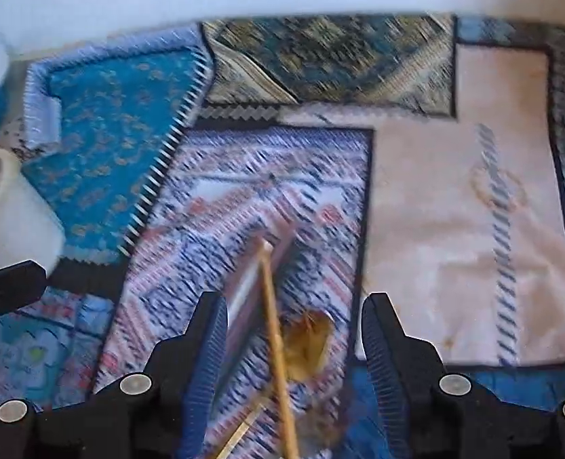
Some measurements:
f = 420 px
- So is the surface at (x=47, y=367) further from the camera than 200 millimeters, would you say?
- yes
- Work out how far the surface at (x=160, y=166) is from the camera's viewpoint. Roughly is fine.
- 359 millimeters
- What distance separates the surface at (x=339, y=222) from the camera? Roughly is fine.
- 302 millimeters
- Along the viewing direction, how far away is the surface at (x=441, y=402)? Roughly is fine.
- 74 millimeters
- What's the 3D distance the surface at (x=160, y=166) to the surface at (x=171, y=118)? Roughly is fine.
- 61 millimeters
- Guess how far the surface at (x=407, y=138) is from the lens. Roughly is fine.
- 333 millimeters
